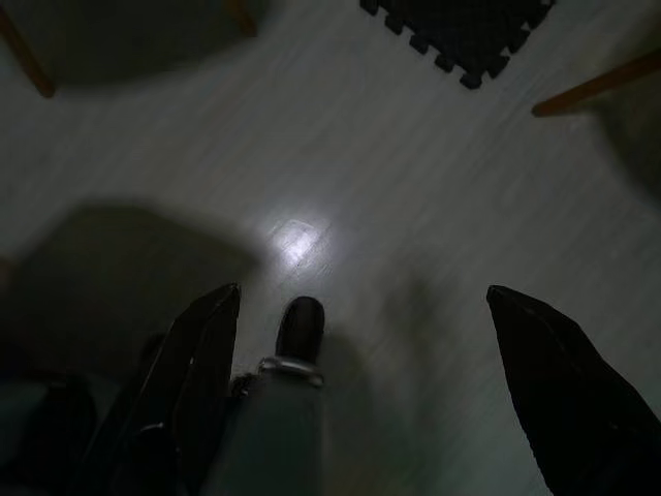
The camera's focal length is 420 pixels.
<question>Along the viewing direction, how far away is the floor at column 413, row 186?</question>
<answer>around 65.8cm</answer>
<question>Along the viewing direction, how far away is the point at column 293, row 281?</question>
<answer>around 65.7cm</answer>
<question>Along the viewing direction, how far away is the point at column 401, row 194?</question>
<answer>around 66.0cm</answer>
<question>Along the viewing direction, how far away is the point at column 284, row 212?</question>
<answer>around 66.3cm</answer>
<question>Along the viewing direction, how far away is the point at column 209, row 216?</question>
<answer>around 67.0cm</answer>
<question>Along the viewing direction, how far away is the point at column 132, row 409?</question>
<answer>around 6.7cm</answer>
